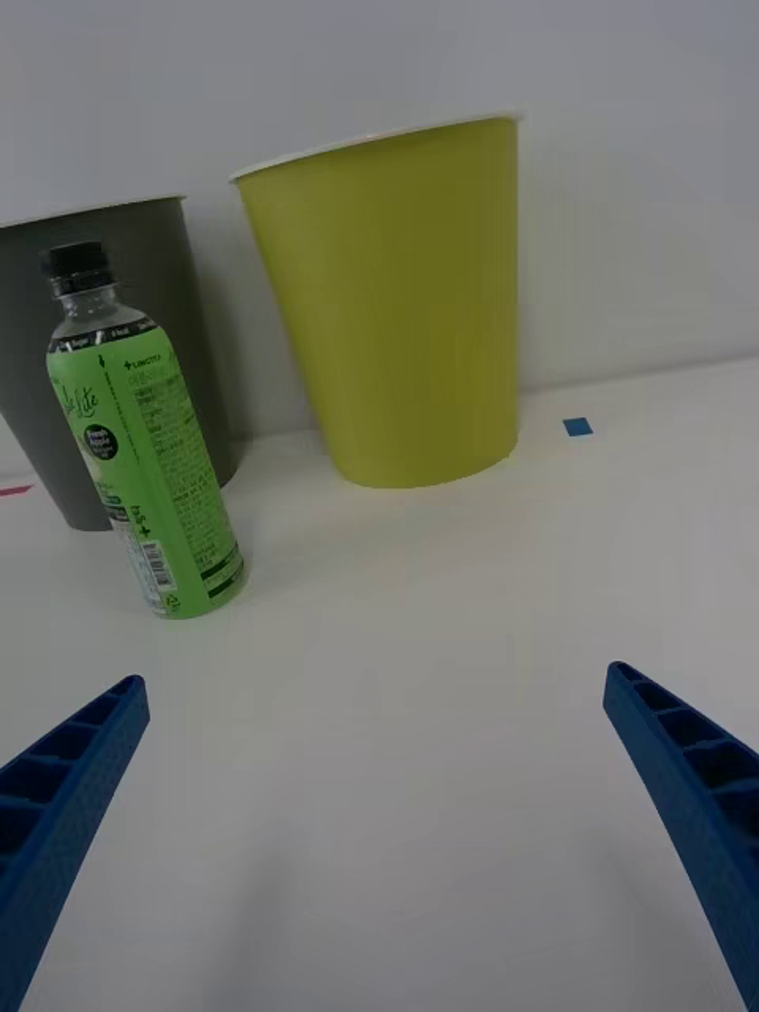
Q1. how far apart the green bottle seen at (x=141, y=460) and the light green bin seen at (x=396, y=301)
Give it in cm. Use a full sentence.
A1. The distance of the green bottle seen at (x=141, y=460) from the light green bin seen at (x=396, y=301) is about 19.1 cm.

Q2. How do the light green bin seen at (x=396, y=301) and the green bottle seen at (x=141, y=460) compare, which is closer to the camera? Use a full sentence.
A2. From the camera's viewpoint, the closer of the light green bin seen at (x=396, y=301) and the green bottle seen at (x=141, y=460) is the green bottle.

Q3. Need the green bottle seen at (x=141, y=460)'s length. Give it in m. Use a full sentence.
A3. A ruler laid along the green bottle seen at (x=141, y=460) would read about 0.208 m.

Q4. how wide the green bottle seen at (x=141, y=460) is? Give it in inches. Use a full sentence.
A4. Width-wise, the green bottle seen at (x=141, y=460) comes in at 2.5 in.

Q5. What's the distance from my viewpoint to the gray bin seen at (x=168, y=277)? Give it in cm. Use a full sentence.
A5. In camera coordinates, the gray bin seen at (x=168, y=277) has a depth of 45.8 cm.

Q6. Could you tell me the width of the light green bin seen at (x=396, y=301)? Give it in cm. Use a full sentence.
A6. Width-wise, the light green bin seen at (x=396, y=301) comes in at 16.9 cm.

